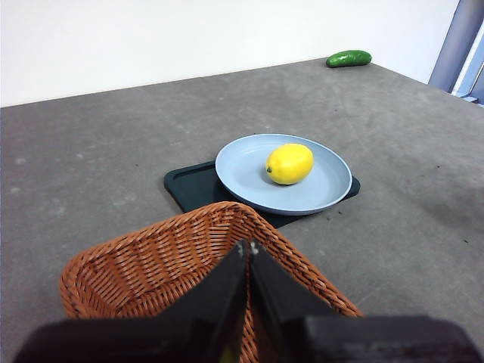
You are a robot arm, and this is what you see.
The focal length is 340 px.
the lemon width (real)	3 inches.
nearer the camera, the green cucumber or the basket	The basket.
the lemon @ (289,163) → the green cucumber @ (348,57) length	25 inches.
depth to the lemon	19 inches.
